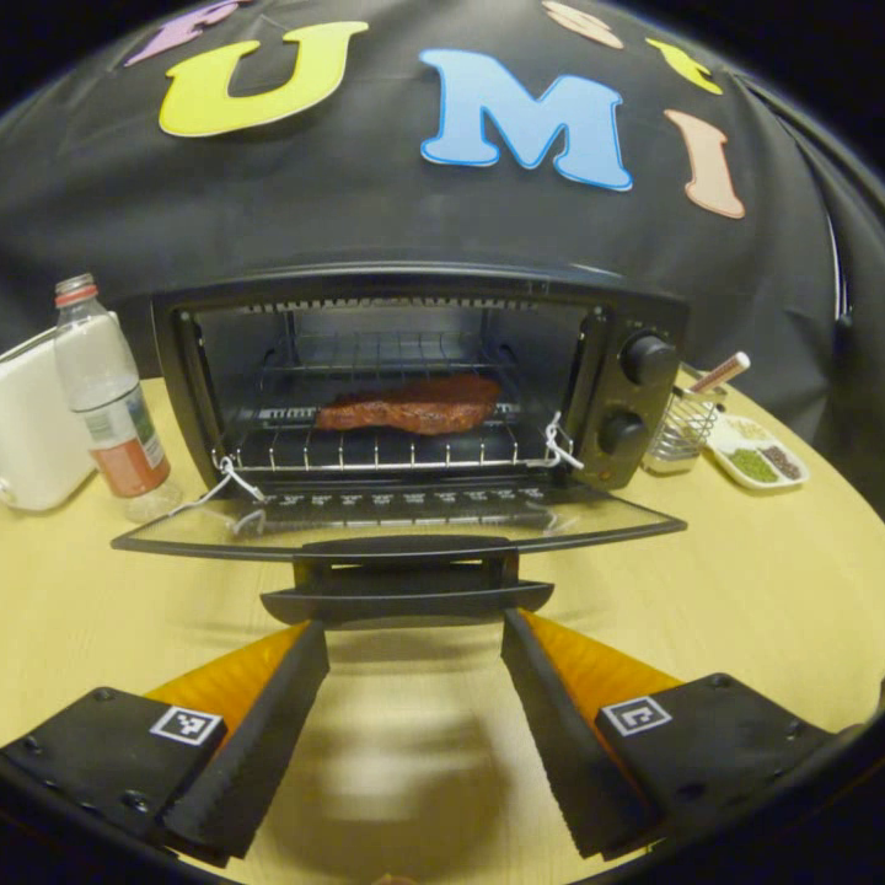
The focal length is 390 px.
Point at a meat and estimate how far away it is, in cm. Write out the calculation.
Pixel: (435, 407)
Edge pixels: (314, 425), (497, 397)
Size in pixels = sqrt((497 - 314)^2 + (425 - 397)^2) = 185 px
True size: about 18.5 cm
Depth = focal length * true size / size in pixels = 390 * 18.5 / 185 = 39.0 cm
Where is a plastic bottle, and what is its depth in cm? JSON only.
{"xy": [97, 370], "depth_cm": 22.2}
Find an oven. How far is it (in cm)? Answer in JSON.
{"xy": [600, 323], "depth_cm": 22.0}
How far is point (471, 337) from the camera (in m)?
0.491
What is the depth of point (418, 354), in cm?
48.6
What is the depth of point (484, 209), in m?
0.475
